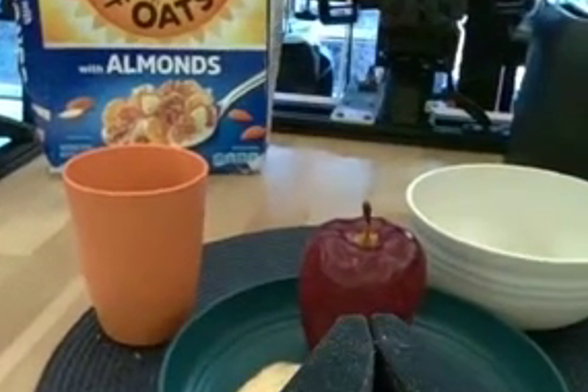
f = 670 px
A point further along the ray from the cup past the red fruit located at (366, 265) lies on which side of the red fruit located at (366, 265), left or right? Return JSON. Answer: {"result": "right"}
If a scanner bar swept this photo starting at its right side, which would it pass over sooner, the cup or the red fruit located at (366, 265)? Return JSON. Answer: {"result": "the red fruit"}
